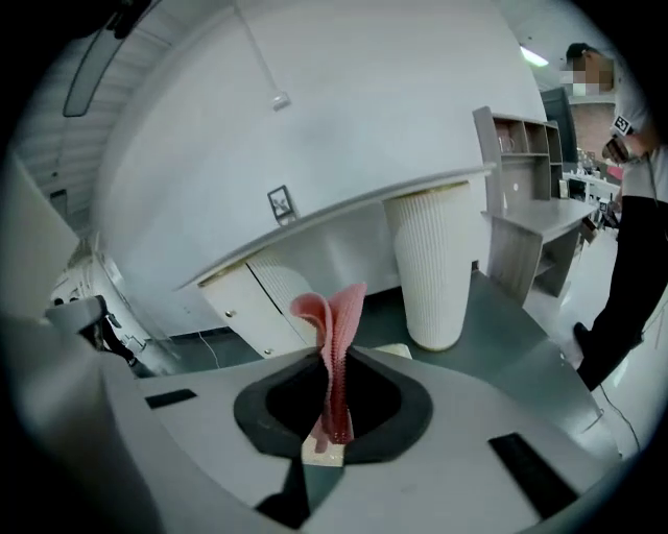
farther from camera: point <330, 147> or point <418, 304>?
Point <330, 147>.
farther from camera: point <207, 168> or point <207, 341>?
Point <207, 341>.
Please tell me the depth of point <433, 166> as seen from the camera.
26.3 inches.
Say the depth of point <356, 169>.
28.0 inches.
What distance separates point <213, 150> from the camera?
25.9 inches.
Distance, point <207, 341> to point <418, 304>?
78.3 inches.
